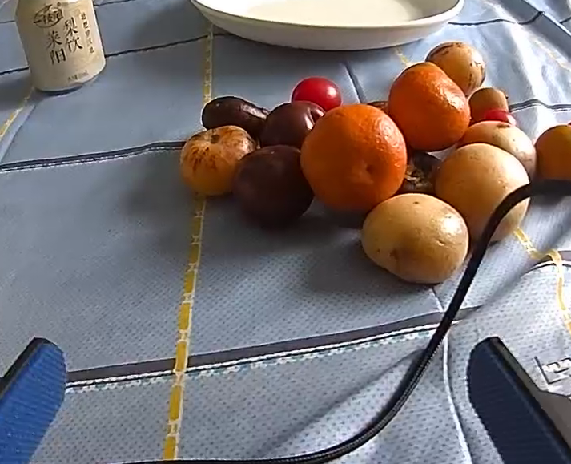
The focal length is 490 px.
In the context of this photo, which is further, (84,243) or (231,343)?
(84,243)

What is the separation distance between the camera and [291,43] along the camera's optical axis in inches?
14.10

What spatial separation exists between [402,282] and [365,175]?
47mm

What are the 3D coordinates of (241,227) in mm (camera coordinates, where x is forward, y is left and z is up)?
(239, 21, 2)

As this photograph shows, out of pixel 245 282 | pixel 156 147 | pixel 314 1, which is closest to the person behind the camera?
pixel 245 282

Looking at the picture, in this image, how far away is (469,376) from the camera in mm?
109

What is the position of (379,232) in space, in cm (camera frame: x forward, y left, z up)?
(19.6, -3.8, 0.0)

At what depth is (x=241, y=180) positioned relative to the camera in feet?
0.756

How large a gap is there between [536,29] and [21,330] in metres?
0.513

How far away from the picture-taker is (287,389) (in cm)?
16.0

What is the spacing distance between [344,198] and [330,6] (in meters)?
0.331

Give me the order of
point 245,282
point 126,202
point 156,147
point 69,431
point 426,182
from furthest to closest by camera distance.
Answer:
point 156,147 > point 126,202 > point 426,182 > point 245,282 > point 69,431

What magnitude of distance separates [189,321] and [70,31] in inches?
10.46

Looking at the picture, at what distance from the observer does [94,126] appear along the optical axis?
32.1cm

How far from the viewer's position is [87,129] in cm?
32.0

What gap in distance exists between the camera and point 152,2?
20.09 inches

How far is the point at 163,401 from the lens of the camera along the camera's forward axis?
16.1 cm

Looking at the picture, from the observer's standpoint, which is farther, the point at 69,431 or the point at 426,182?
the point at 426,182

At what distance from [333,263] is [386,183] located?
0.041 metres

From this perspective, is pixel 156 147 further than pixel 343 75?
No

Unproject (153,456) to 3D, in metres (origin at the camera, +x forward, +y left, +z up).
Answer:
(0.145, 0.042, -0.074)

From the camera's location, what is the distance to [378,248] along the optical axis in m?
0.197
